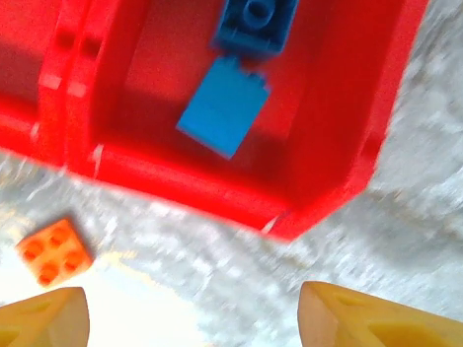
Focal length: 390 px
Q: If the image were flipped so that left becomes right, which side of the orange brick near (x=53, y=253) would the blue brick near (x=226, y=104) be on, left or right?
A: Left.
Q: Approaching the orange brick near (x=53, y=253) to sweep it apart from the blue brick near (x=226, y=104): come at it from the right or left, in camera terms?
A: Right.
